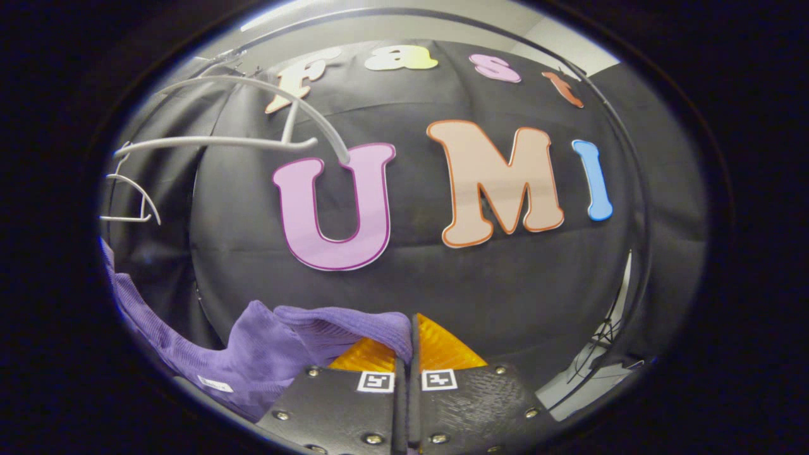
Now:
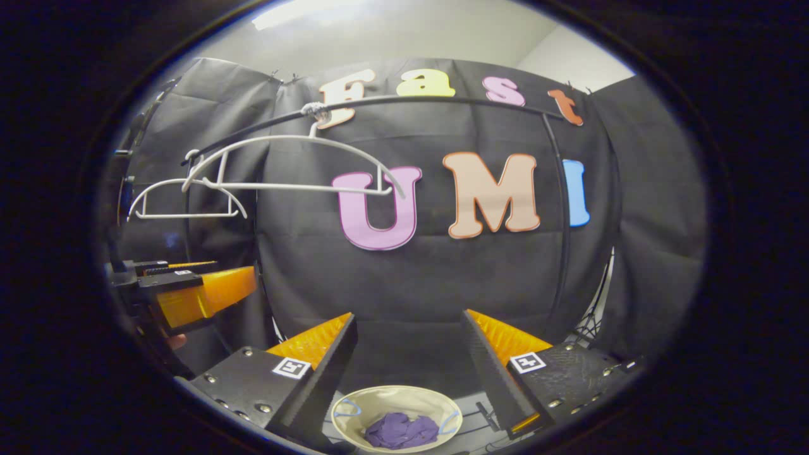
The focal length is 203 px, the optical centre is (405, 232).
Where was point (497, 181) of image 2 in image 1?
[506, 159]
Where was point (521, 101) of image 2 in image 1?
[516, 77]
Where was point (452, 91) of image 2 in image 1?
[434, 62]
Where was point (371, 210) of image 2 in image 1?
[323, 211]
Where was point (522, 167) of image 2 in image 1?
[535, 144]
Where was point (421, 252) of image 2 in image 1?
[402, 272]
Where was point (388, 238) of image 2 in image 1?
[350, 253]
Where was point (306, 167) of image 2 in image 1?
[246, 160]
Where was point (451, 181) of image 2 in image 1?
[441, 160]
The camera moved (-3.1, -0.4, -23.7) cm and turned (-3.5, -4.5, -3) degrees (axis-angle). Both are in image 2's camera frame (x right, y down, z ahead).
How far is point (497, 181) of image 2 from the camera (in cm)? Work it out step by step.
Same point in image 1: (506, 159)
Lens distortion: too large to triangulate
Depth by eye ≈ 60.4 cm
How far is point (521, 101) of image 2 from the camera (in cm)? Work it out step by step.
Same point in image 1: (516, 77)
Lens distortion: too large to triangulate
Depth by eye ≈ 61.3 cm
